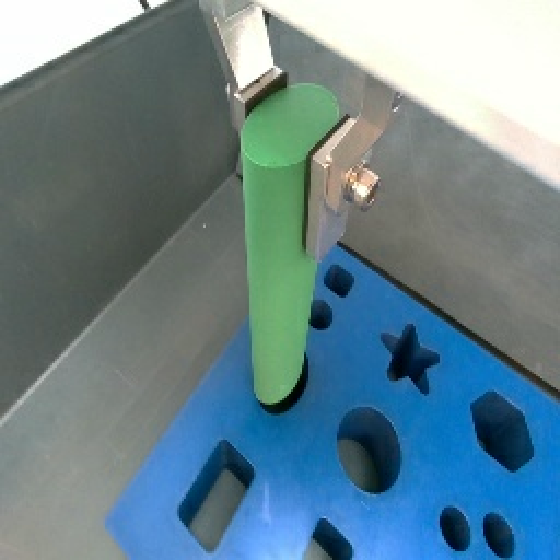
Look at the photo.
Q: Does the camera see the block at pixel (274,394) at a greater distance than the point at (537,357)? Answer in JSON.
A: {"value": false}
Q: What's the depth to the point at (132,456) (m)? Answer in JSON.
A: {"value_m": 0.26}
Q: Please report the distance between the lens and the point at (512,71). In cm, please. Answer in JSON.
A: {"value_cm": 6}
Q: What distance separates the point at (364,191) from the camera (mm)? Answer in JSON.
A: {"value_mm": 110}
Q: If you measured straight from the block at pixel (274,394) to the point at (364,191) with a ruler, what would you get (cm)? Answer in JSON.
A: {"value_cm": 13}
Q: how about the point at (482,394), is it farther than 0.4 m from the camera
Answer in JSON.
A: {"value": false}
